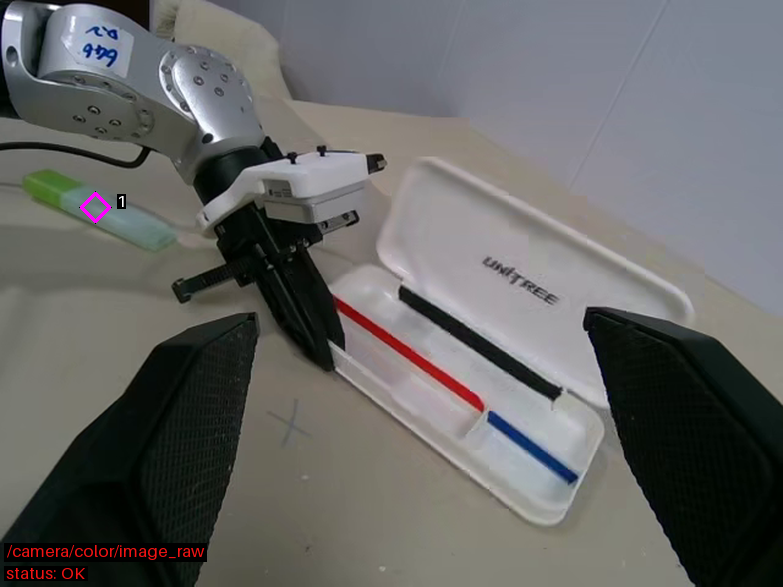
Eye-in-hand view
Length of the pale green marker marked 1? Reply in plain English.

The length of the pale green marker marked 1 is about 4.3 inches.

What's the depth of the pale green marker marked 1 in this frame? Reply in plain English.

The range from the camera to the pale green marker marked 1 is 13.3 inches.

